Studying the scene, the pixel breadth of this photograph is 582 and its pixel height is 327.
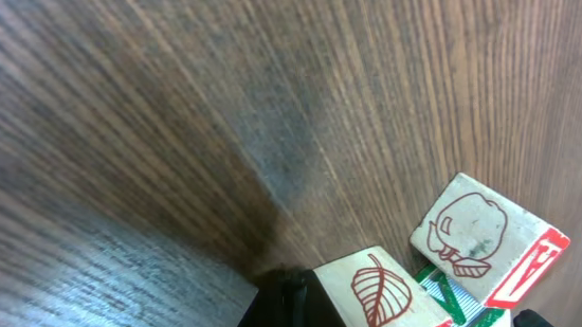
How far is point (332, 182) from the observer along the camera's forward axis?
0.284ft

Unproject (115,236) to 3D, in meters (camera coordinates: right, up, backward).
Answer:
(-0.034, -0.014, -0.066)

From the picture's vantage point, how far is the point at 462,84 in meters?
0.092

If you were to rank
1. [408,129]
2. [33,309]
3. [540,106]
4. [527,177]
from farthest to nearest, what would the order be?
[527,177]
[540,106]
[408,129]
[33,309]

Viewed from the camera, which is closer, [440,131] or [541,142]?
[440,131]

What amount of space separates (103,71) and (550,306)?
36.4 cm

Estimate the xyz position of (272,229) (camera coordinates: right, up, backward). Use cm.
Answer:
(-0.5, -1.6, -8.5)

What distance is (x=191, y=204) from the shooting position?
7.0cm

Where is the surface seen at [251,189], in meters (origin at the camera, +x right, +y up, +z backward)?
(-0.009, -0.006, -0.076)

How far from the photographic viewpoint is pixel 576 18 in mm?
103

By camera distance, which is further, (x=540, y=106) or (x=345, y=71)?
(x=540, y=106)

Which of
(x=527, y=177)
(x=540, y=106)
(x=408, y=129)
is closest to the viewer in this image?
(x=408, y=129)

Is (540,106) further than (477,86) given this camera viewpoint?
Yes

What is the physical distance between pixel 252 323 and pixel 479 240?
7.5 cm

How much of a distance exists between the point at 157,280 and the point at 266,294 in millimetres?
24

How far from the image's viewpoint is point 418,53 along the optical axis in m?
0.080

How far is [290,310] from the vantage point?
0.262 ft

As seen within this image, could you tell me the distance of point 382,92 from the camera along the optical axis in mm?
80

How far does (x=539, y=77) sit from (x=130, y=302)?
0.133m

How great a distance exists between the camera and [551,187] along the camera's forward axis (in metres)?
0.158

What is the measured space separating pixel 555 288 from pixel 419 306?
24.5 centimetres

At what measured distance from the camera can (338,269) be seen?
100 millimetres

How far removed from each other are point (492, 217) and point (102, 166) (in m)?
0.103
